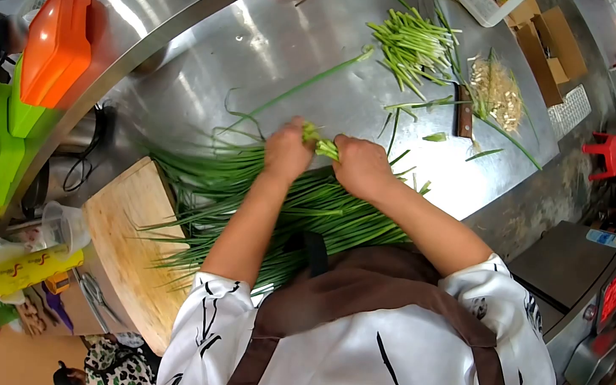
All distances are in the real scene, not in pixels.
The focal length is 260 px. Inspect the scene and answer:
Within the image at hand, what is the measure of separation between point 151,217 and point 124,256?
16.2 centimetres

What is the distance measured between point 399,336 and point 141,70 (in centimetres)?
75.7

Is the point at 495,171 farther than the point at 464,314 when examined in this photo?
Yes

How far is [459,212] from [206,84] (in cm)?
62.0

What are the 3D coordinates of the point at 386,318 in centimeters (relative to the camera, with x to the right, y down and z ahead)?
(7.3, 12.0, 21.8)

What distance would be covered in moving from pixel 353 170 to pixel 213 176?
30.7cm

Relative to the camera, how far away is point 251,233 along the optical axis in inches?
14.26

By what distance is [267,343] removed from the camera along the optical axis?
20.5 cm

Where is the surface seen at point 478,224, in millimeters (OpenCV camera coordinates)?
(1009, 207, 1313)

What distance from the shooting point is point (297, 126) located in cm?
42.0

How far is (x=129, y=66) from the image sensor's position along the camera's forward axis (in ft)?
0.80

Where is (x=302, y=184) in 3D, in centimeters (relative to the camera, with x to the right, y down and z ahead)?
(-1.0, -1.5, 50.7)

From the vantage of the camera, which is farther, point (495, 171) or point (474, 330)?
point (495, 171)

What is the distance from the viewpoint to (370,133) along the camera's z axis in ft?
1.63

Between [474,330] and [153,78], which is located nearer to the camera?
[474,330]

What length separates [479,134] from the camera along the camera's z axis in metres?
0.48

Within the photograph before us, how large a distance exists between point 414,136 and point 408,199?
20.7 centimetres

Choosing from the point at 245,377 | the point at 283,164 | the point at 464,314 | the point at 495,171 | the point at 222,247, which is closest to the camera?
the point at 245,377

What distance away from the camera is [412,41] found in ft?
1.41

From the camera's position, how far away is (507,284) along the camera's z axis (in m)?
0.23

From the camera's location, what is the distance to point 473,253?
31.7 centimetres

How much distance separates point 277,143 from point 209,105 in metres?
0.22

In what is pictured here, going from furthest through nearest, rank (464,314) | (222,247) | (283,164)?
(283,164), (222,247), (464,314)
